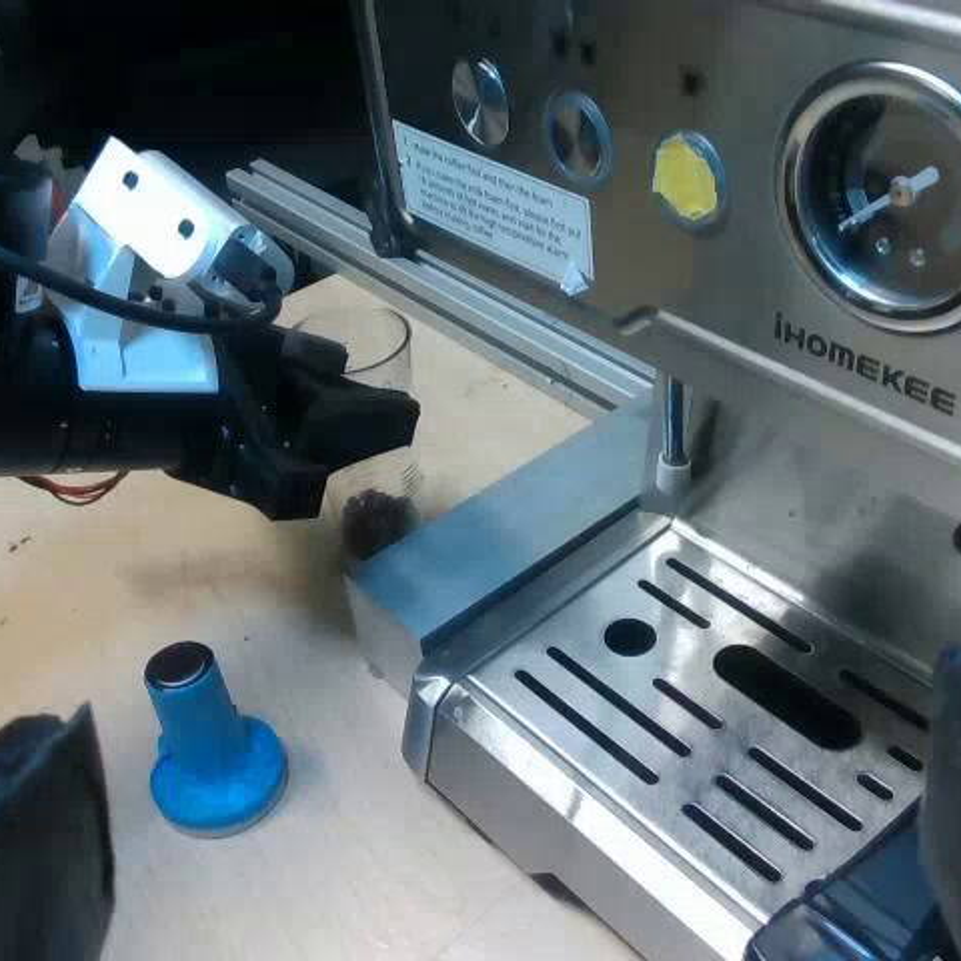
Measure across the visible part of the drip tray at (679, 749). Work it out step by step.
True span ≈ 13.0 cm
Edge pixels: (576, 892), (782, 602)
Span in the image = √((782 - 576)² + (892 - 602)²) = 356 px
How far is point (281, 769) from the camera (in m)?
0.470
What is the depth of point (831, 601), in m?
0.441
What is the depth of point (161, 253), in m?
0.380
